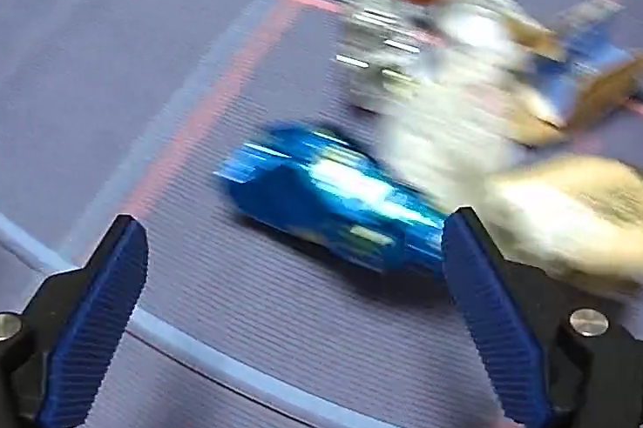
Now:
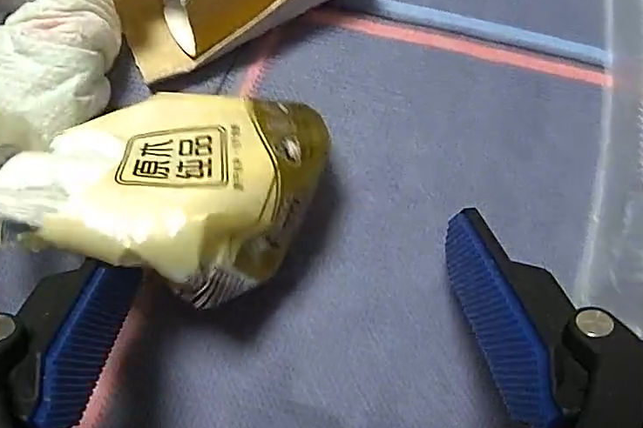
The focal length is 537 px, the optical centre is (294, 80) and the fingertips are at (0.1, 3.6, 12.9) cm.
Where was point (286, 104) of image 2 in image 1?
out of view
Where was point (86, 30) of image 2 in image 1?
[508, 104]
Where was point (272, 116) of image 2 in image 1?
out of view
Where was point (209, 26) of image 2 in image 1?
[577, 107]
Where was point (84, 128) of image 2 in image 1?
[529, 182]
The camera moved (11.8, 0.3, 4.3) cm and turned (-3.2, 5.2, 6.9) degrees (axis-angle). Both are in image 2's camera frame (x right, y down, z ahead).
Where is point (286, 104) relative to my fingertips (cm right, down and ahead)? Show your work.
Same point in image 1: out of view, so can't triangulate
Depth by eye ≈ 13.1 cm
Right of the camera = (x - centre x) * depth / focal length = (286 - 294) * 13.1 / 537 = -0.2 cm
Down from the camera = (y - centre y) * depth / focal length = (104 - 80) * 13.1 / 537 = 0.6 cm
From the fingertips = (right, down, depth) - fingertips = (-0.2, 0.6, 13.1) - (0.1, 3.6, 12.9) = (-0.3, -3.0, 0.2) cm
Is that point where the fingertips would close? no
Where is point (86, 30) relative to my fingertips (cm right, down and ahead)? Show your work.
Same point in image 1: (508, 104)
Lens distortion: small
Corrected for the turn = (508, 104) rotated by (3.2, -5.2, -6.9) degrees = (453, 52)
Shift in x = 453 - 86 = 367 px
Pixels from centre = 453 - 294 = 159 px
Depth = (focal length * move right - pixels from centre * move ahead) / shift = (537 * 11.8 - 159 * 4.3) / 367 = (6336.6 - 683.7) / 367 = 5652.9 / 367 = 15.4 cm
Right of the camera ≈ -6.3 cm
Down from the camera ≈ -1.5 cm
From the fingertips = (right, down, depth) - fingertips = (-6.3, -1.5, 15.4) - (0.1, 3.6, 12.9) = (-6.4, -5.1, 2.5) cm
Is that point where the fingertips would close? no
